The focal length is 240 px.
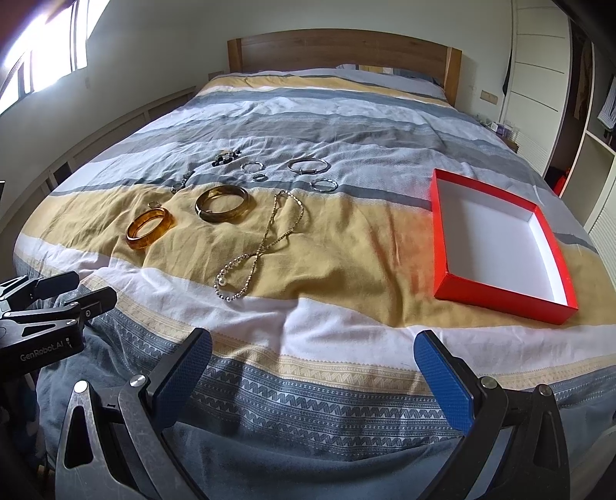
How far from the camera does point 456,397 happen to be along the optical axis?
61 millimetres

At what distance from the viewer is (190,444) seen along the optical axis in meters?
0.11

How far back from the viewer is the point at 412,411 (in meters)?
0.14

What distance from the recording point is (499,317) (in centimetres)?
17.9

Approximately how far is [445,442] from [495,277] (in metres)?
0.20

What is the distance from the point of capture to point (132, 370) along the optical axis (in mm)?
154

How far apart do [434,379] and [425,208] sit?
270 millimetres

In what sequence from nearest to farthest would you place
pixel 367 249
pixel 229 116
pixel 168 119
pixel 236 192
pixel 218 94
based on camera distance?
pixel 367 249
pixel 236 192
pixel 229 116
pixel 168 119
pixel 218 94

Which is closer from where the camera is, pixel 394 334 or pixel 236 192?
pixel 394 334

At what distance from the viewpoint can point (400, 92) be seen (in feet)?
3.64

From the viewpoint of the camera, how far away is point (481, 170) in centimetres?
38.5

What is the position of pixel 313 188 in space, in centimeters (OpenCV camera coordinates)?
(0.0, -10.4, 32.4)

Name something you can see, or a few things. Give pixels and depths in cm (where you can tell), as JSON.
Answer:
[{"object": "silver bangle", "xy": [308, 165]}, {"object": "dark olive bangle", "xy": [223, 204]}, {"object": "bed", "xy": [347, 115], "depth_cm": 60.7}, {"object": "amber bangle", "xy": [151, 228]}, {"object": "empty red box", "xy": [497, 235], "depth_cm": 26.5}, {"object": "window", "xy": [42, 50]}]

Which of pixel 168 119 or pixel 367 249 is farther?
pixel 168 119

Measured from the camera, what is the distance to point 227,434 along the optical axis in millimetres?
138

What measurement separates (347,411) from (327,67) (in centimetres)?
199.3

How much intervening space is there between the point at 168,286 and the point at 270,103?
0.87m

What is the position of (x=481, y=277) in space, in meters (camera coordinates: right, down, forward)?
(0.194, 0.018, 0.224)
